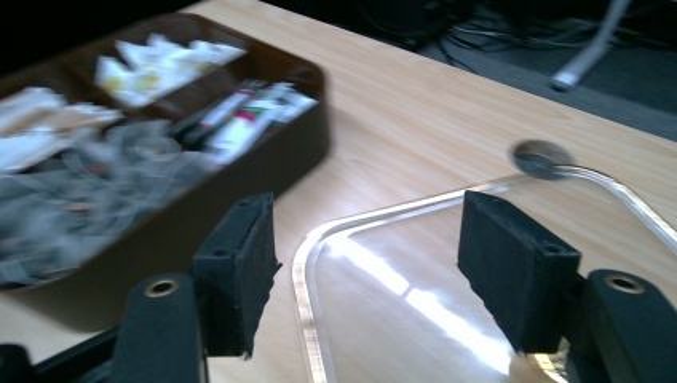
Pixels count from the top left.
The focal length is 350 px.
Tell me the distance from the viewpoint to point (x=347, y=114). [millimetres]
Roughly 344 mm
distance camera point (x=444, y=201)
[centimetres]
Roughly 26.5 cm
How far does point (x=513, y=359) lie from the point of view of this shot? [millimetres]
Roughly 191 mm
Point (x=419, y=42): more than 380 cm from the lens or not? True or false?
False
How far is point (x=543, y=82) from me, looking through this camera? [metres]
Roughly 1.447 m
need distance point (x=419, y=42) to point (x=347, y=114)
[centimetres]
Roughly 151.6 cm
